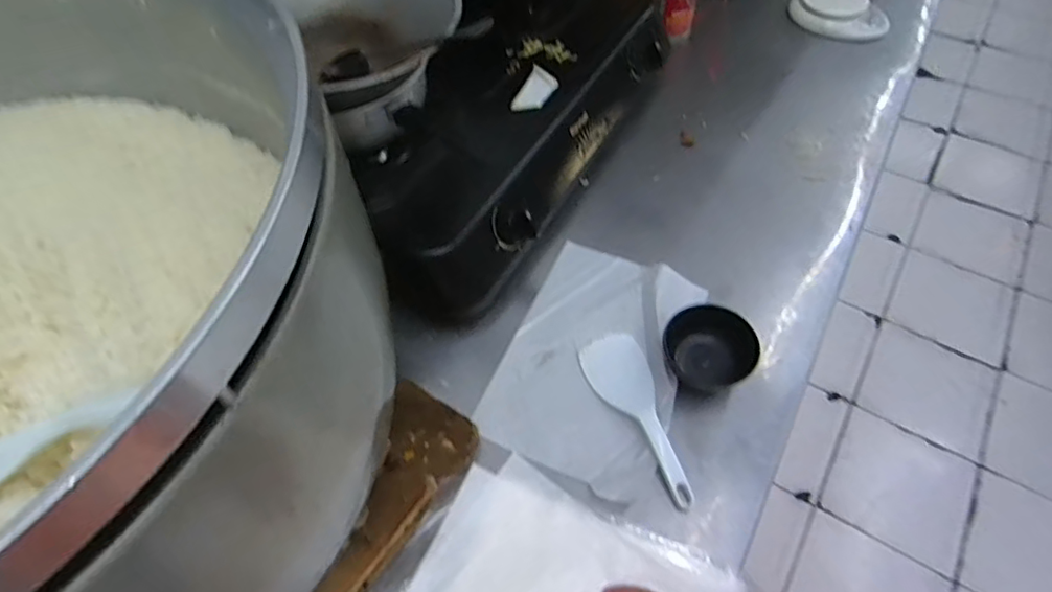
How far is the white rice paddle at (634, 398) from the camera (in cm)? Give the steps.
Edge pixels: (587, 344), (693, 504)
Physical size: about 19.2 cm
Size in the image = sqrt((693 - 587)^2 + (504 - 344)^2) = 192 px
Focal length: about 590 px
Distance = focal length * physical size / size in the image = 590 * 19.2 / 192 = 59.0 cm
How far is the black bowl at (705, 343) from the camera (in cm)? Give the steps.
Edge pixels: (663, 349), (761, 349)
Physical size: about 10.4 cm
Size in the image = 761 - 663 = 98 px
Distance = focal length * physical size / size in the image = 590 * 10.4 / 98 = 62.6 cm
